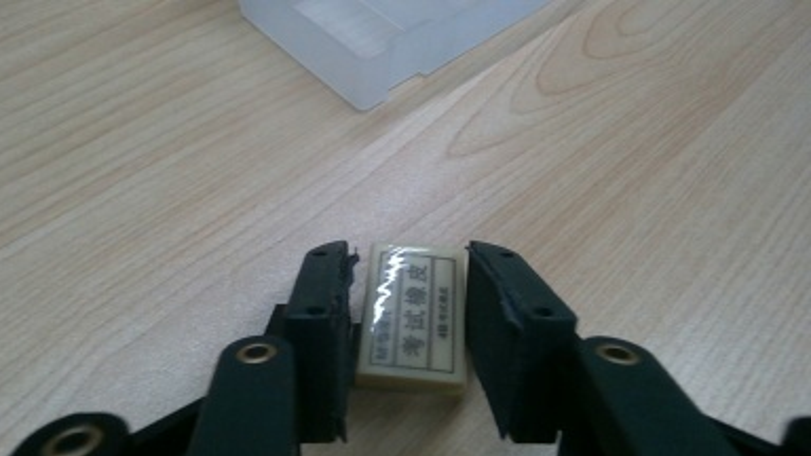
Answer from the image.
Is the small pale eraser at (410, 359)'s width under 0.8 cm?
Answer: no
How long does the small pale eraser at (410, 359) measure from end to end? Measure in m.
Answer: About 0.029 m, I think.
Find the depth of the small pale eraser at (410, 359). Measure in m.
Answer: Looks like 0.086 m.
